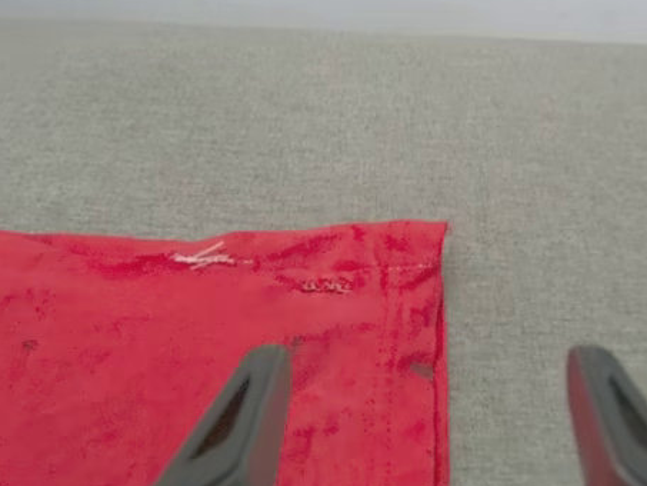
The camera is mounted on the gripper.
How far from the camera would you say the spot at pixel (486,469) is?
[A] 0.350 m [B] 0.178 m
B

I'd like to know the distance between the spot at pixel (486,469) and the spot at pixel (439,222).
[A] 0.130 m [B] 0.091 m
B

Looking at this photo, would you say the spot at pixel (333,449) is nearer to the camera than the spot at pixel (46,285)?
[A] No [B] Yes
B

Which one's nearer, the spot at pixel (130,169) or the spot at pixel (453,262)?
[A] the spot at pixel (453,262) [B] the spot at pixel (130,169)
A

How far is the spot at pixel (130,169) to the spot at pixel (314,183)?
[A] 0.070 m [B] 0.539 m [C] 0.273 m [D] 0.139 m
A

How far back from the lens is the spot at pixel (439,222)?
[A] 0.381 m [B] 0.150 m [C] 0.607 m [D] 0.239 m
D

